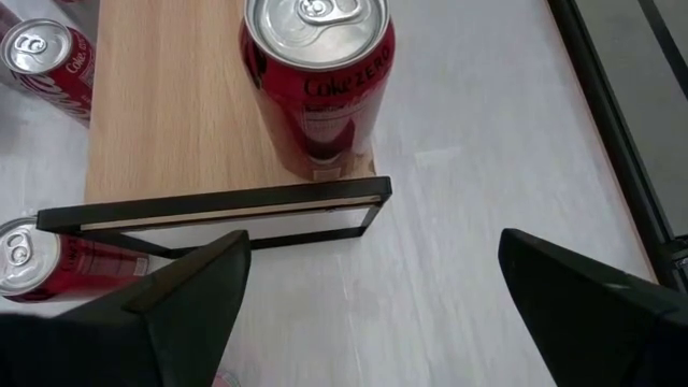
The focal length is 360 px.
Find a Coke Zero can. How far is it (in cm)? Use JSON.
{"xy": [317, 87], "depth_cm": 13.2}
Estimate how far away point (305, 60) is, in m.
0.13
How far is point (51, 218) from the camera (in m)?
0.19
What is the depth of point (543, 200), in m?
0.40
